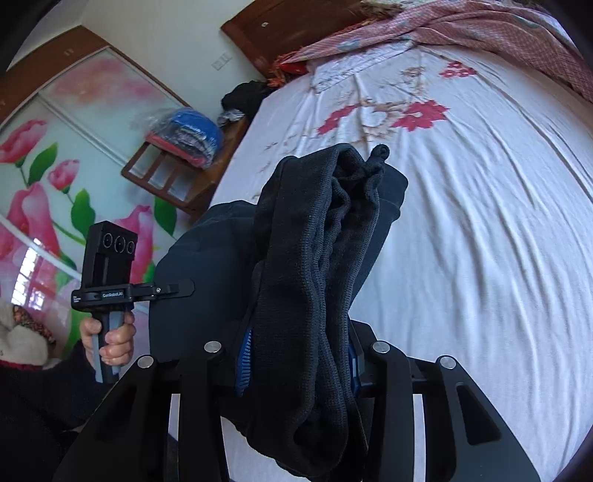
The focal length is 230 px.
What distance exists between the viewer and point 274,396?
0.226 ft

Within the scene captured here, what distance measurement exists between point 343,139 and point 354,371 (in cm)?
44.9

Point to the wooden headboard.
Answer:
[281,22]

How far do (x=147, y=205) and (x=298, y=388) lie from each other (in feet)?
5.34

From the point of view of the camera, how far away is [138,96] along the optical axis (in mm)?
1264

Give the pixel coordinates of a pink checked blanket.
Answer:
(463,26)

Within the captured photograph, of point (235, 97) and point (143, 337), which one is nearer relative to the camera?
point (143, 337)

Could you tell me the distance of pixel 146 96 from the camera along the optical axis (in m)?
1.33

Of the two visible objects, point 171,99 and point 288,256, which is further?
point 171,99

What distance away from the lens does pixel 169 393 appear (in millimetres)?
60

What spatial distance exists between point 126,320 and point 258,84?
4.823 ft

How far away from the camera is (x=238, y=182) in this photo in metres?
0.65

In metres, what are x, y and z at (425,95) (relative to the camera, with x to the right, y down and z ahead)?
(0.264, -0.314, 0.338)

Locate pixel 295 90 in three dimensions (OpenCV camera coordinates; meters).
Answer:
(-0.006, -0.717, 0.868)

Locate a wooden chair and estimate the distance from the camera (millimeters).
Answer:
[174,171], 1176 millimeters

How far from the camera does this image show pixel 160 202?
54.30 inches

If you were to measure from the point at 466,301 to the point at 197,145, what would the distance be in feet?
4.47

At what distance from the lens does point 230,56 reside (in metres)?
1.29

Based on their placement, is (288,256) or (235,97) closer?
(288,256)

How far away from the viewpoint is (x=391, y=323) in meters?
0.21
